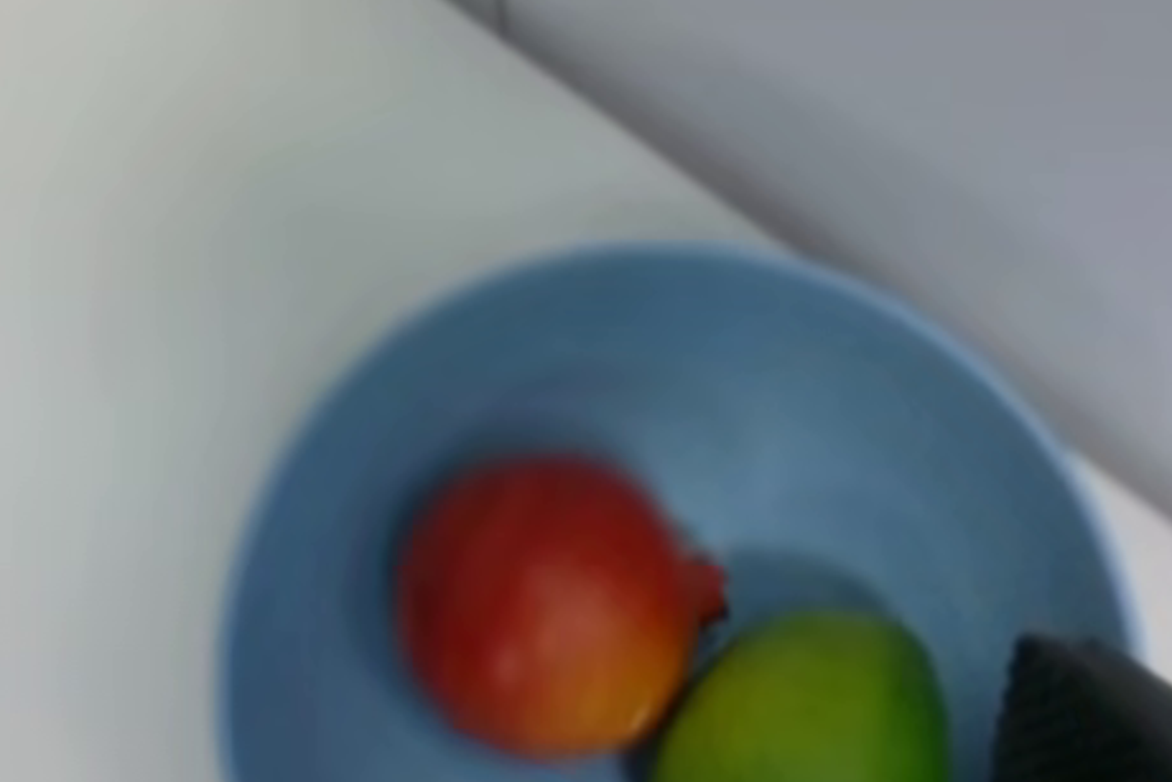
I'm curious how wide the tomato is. 80mm
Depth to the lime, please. 356mm
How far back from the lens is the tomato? 374mm
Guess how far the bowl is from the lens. 416mm
